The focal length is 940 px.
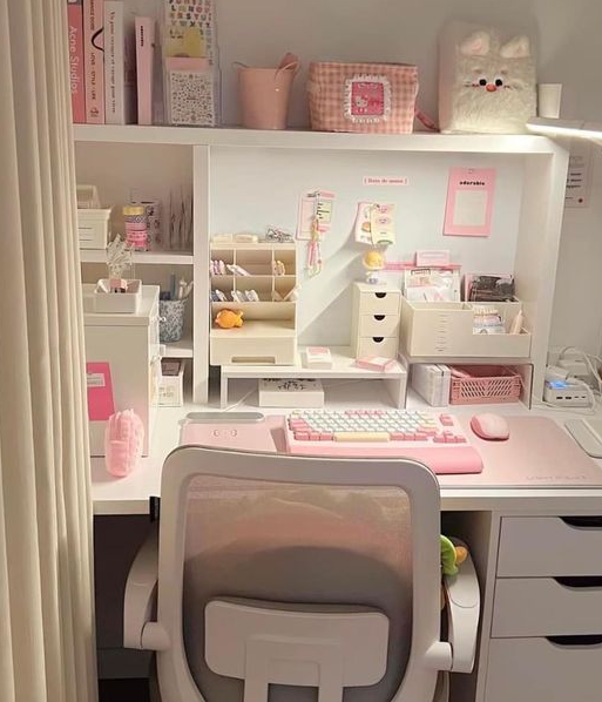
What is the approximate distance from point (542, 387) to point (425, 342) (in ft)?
1.06

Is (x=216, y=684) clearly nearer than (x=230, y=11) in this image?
Yes

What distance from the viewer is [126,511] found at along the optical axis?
5.79ft

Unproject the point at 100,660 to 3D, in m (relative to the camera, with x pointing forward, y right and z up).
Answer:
(2.50, -0.54, -0.83)

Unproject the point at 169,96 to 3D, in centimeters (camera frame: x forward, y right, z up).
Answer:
(213, -30, 57)

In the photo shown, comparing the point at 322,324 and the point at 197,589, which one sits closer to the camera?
the point at 197,589

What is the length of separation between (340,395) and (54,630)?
1170 mm

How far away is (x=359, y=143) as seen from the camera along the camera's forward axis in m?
2.16

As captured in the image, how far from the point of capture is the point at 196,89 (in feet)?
6.97

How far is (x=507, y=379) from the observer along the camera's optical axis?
235 cm

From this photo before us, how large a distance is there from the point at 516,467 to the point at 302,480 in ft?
2.18

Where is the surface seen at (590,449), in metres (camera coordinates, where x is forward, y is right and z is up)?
(2.04, 0.63, -0.21)

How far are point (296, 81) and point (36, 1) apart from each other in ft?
3.67

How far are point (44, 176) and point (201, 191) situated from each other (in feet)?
2.82

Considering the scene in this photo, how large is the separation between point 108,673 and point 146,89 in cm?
151

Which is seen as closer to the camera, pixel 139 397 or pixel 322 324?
pixel 139 397

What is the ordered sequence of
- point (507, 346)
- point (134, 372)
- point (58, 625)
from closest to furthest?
point (58, 625) < point (134, 372) < point (507, 346)

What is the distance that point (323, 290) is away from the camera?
2.46 m

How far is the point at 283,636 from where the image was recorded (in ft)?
5.10

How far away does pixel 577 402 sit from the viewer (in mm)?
2331

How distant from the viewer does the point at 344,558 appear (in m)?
1.54

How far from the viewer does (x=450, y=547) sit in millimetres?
1714

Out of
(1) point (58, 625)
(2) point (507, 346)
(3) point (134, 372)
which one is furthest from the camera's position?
(2) point (507, 346)
